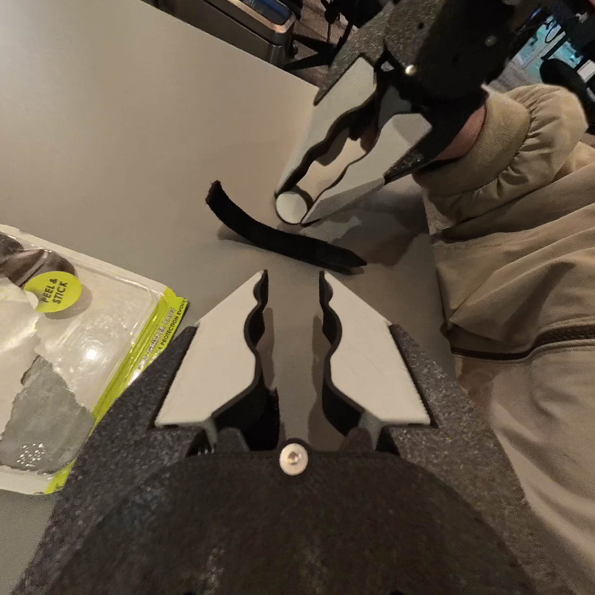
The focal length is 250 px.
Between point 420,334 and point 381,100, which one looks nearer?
point 381,100

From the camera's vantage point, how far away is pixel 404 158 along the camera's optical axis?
16.4cm

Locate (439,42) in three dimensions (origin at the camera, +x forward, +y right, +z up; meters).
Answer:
(0.151, 0.086, 0.154)

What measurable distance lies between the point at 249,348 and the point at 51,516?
0.131 metres

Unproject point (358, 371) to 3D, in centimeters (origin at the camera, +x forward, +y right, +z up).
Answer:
(7.6, 1.8, -2.2)

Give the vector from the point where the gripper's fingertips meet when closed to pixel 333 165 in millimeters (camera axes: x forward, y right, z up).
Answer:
(132, 41, 137)

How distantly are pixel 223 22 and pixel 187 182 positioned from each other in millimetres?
1176

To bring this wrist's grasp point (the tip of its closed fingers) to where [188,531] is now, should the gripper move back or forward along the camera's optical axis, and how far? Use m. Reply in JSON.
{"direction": "back", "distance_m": 0.111}

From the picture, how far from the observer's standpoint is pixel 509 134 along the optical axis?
0.689 ft

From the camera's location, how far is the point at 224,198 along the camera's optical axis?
7.20 inches

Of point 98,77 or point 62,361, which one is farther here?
point 98,77

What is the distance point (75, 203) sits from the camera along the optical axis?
17.2cm

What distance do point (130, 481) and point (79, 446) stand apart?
0.113m

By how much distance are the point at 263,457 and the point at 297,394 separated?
0.424 ft

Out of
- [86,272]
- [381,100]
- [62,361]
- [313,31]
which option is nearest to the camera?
[62,361]

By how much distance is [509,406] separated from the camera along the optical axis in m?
0.180

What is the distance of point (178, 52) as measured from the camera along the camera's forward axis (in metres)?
0.265

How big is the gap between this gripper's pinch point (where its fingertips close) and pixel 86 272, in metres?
0.133

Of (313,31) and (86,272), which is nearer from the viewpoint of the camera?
(86,272)

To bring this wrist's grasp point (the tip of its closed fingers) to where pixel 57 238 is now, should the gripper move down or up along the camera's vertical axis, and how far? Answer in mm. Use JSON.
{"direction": "up", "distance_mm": 24}

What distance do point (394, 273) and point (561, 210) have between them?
144 mm

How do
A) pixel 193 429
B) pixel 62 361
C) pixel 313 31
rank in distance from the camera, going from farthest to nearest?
pixel 313 31
pixel 62 361
pixel 193 429

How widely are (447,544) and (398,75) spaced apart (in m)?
0.228

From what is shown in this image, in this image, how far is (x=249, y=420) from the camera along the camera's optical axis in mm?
73

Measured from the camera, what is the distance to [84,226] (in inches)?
6.64

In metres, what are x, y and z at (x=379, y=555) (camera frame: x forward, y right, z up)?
(0.040, 0.013, -0.041)

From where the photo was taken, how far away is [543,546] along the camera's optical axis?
0.439 ft
